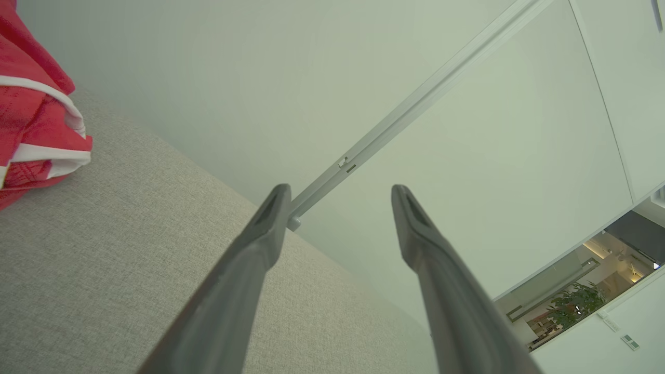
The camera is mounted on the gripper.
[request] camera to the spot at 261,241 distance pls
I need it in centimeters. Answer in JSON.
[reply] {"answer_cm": 7.8}
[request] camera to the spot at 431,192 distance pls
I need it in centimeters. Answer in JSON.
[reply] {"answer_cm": 84.2}
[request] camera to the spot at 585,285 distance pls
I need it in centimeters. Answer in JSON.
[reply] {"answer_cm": 292.5}
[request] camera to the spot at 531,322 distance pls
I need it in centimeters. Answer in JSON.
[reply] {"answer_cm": 311.4}
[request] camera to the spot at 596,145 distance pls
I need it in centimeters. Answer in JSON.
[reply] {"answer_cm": 82.8}
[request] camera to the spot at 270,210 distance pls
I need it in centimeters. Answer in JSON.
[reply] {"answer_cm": 9.0}
